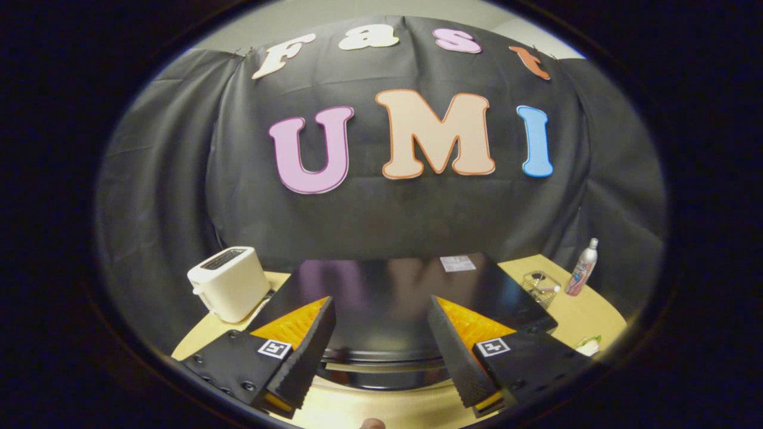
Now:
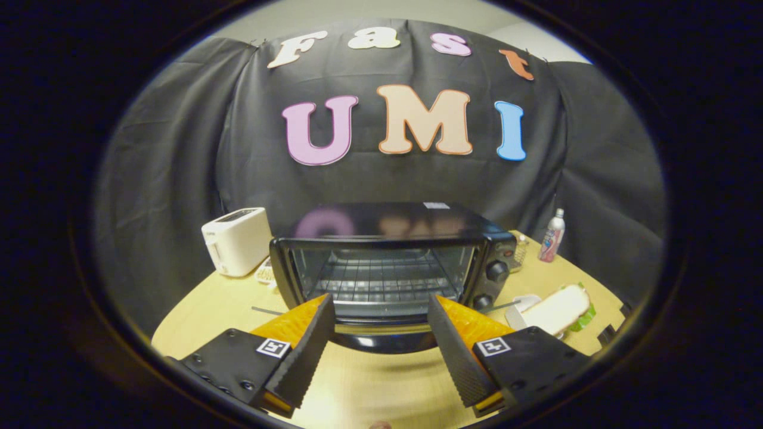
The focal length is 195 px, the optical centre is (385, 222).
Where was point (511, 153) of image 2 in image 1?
[538, 168]
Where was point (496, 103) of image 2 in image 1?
[518, 109]
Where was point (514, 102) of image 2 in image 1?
[537, 106]
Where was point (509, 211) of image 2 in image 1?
[534, 236]
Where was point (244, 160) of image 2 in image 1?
[234, 187]
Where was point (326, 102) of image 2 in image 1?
[317, 117]
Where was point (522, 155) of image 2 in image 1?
[549, 169]
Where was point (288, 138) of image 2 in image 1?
[277, 161]
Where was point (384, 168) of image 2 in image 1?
[391, 196]
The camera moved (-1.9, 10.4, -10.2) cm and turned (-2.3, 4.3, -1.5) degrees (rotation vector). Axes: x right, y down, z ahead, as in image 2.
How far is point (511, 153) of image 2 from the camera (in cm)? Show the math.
Same point in image 1: (538, 168)
Lens distortion: too large to triangulate
Estimated depth ≈ 64.8 cm
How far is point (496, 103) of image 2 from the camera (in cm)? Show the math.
Same point in image 1: (518, 109)
Lens distortion: too large to triangulate
Estimated depth ≈ 56.5 cm
